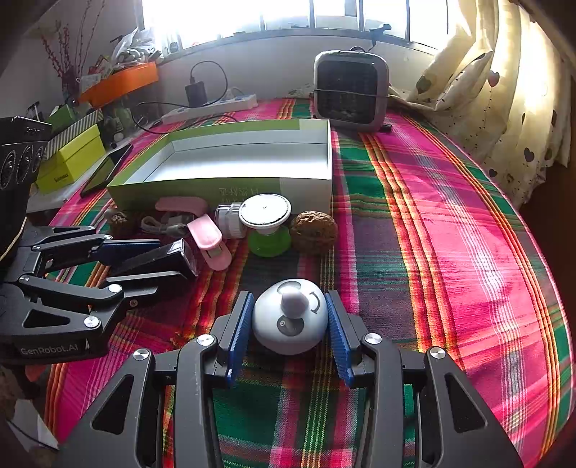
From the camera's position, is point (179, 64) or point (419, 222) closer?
point (419, 222)

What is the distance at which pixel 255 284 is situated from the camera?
138mm

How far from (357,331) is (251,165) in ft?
0.690

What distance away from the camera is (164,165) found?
0.271m

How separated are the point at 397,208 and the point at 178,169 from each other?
0.859ft

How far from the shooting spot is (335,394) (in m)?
0.089

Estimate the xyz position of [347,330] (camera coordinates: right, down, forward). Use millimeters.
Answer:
(25, 37, 84)

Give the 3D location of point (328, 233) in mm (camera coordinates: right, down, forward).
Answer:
(26, -5, 138)

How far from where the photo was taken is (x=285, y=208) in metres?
0.138

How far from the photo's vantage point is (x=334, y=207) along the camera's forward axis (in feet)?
0.599

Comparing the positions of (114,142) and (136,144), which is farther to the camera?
(114,142)

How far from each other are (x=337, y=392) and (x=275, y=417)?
0.033 metres

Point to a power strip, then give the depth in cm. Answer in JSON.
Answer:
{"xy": [212, 106], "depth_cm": 44.0}

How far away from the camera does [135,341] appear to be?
0.110m

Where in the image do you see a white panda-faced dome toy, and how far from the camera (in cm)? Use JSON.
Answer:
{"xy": [289, 319], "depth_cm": 10.0}

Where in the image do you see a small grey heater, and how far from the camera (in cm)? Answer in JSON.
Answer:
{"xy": [351, 90], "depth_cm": 26.0}

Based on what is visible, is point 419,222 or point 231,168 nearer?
point 419,222

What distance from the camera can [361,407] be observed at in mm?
82

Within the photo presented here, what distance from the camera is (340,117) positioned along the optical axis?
11.75 inches

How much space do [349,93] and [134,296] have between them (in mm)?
344

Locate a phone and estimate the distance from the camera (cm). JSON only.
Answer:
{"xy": [106, 169], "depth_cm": 29.5}
